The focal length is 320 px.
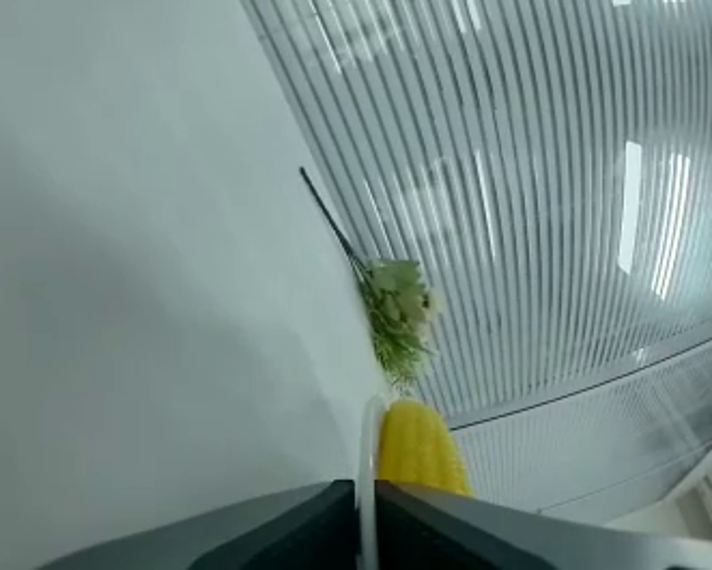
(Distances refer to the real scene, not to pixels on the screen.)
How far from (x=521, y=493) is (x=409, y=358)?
1156 millimetres

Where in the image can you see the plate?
[368, 491]

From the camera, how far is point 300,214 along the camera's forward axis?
0.28 meters

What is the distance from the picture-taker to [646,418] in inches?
33.17

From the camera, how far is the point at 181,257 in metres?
0.10

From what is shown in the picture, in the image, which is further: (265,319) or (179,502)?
(265,319)

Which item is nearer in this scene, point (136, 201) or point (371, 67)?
point (136, 201)

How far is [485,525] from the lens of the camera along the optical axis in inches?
2.31

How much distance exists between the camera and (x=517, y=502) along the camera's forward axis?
1114 mm

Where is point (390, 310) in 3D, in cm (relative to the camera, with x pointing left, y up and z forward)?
(-4.4, -3.3, 41.2)

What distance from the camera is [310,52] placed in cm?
36.7

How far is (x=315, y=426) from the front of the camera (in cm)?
15.8

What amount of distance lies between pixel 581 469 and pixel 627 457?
0.24m

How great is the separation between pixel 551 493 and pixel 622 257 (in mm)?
1180

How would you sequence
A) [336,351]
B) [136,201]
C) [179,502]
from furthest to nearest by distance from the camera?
[336,351] > [136,201] > [179,502]

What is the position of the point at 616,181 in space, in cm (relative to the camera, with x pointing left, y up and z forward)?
(-42.8, 18.5, 45.0)

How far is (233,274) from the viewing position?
0.445 feet

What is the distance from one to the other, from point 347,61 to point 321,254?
0.27 m
